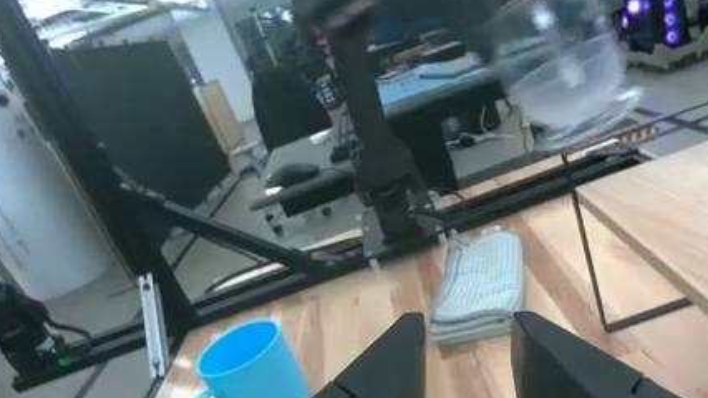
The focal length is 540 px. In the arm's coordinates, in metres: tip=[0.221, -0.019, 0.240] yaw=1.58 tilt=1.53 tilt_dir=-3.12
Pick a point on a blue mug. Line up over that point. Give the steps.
Blue mug: at (251, 373)
Going straight down, the gripper lands: below the picture
Offset right in the picture ≈ -0.225 m
Offset up in the picture ≈ 0.307 m
Picture right, in the arm's axes = (cos(yaw), sin(yaw)) = (cos(1.58), sin(1.58)) = (-0.009, 1.000)
Picture up, in the arm's axes = (-sin(yaw), cos(yaw)) = (-1.000, -0.009)
Move = offset right · picture right + offset up · picture up = -0.225 · (-0.009, 1.000) + 0.307 · (-1.000, -0.009) = (-0.305, -0.228) m
Target = tip + move = (0.221, -0.019) + (-0.305, -0.228) = (-0.084, -0.247) m
Length of the move = √((-0.305)² + (-0.228)²) = 0.381 m
Lined up to begin with (within 0.02 m)? 0.381 ≥ 0.02, so no
